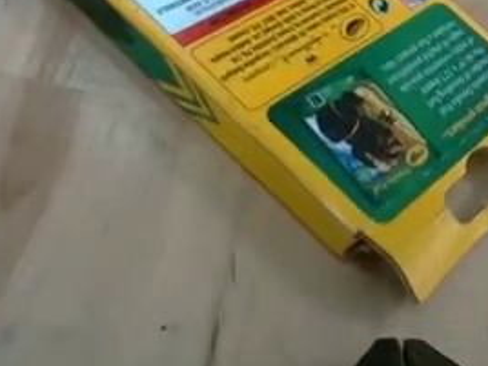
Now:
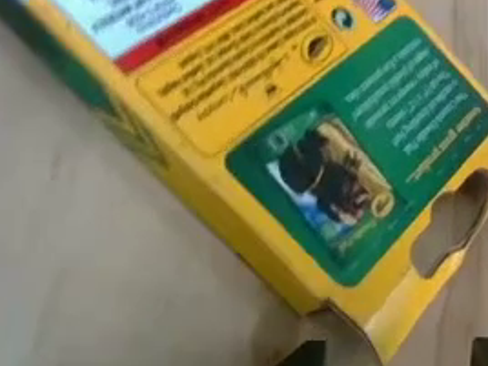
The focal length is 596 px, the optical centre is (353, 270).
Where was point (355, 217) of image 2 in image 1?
moved
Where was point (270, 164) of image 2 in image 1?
moved
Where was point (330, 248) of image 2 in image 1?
moved
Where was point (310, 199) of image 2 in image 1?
moved
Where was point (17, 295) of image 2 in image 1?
out of view
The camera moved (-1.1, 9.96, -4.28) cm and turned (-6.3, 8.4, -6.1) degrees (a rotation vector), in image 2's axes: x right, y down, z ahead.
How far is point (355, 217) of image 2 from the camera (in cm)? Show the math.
Same point in image 1: it moved, so can't triangulate
Depth ≈ 12.0 cm
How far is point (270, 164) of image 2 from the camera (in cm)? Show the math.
Same point in image 1: it moved, so can't triangulate
Depth ≈ 11.4 cm
